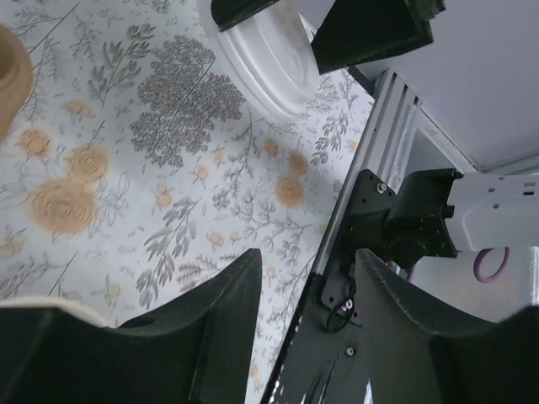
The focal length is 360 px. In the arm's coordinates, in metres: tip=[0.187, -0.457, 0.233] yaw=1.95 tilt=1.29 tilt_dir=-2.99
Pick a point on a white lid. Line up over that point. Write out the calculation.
White lid: at (264, 50)
Going straight down, the gripper lands at: (158, 294)
Error right in the image ≈ -0.019 m (as if seen from straight overhead; perspective puts the point's pixel right of the landing spot)
Error up in the image ≈ 0.100 m
Image right, in the arm's axes = (cos(yaw), sin(yaw)) = (cos(1.95), sin(1.95)) = (-0.370, 0.929)
Image up, in the arm's axes = (-sin(yaw), cos(yaw)) = (-0.929, -0.370)
Move = error right × image right + error up × image up = -0.019 × (-0.370, 0.929) + 0.100 × (-0.929, -0.370) = (-0.086, -0.055) m
Target = tip + move = (0.187, -0.457) + (-0.086, -0.055) = (0.101, -0.512) m
Distance to move = √((-0.086)² + (-0.055)²) = 0.102 m
Lined up to begin with (within 0.02 m)? 0.102 ≥ 0.02, so no
